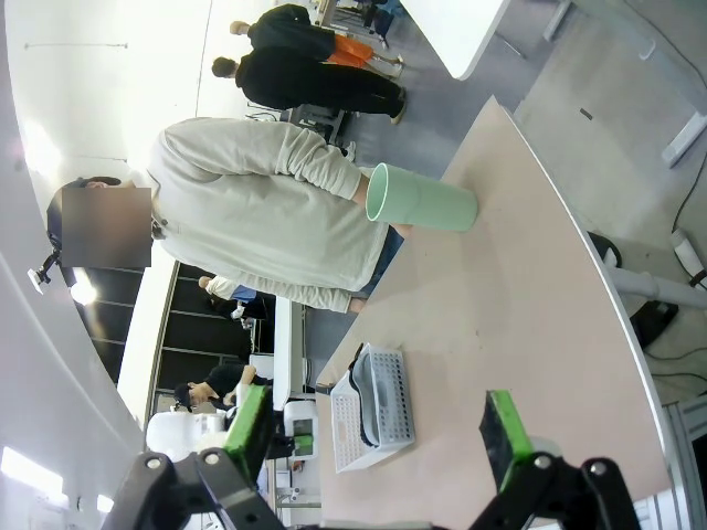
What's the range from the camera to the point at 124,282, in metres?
Looking through the camera, the point at 124,282 is about 5.547 metres away.

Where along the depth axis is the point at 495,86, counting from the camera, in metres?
The point at 495,86 is at a depth of 2.025 metres.

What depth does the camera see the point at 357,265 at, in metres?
The camera sees the point at 357,265 at a depth of 1.011 metres.

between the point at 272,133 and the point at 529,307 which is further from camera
Depth comparison of the point at 272,133 and the point at 529,307: the farther is the point at 272,133.

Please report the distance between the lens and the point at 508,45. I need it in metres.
The point at 508,45 appears at a camera distance of 1.902 metres.

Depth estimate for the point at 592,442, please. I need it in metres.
From where the picture was taken, the point at 592,442 is about 0.331 metres away.

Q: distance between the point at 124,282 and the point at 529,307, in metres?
Measured point to point, the point at 124,282 and the point at 529,307 are 6.354 metres apart.

